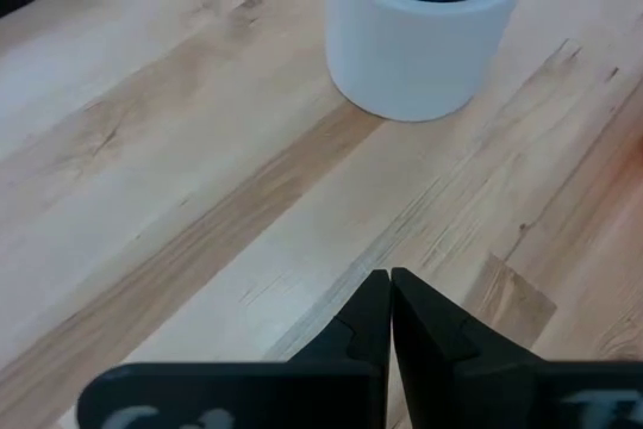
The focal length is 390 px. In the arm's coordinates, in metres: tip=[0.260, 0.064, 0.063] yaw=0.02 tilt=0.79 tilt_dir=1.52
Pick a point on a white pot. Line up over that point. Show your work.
White pot: at (412, 48)
Where the gripper would land: (365, 328)
Offset right in the picture ≈ 0.018 m
Offset up in the picture ≈ 0.117 m
Picture right, in the arm's axes = (cos(yaw), sin(yaw)) = (cos(0.02), sin(0.02)) = (1.000, 0.020)
Picture up, in the arm's axes = (-sin(yaw), cos(yaw)) = (-0.020, 1.000)
Move = offset right × picture right + offset up × picture up = 0.018 × (1.000, 0.020) + 0.117 × (-0.020, 1.000) = (0.016, 0.117) m
New position = tip + move = (0.260, 0.064) + (0.016, 0.117) = (0.276, 0.181) m
Distance to move = √(0.016² + 0.117²) = 0.118 m
Lined up before moving (within 0.02 m)? 0.118 ≥ 0.02, so no
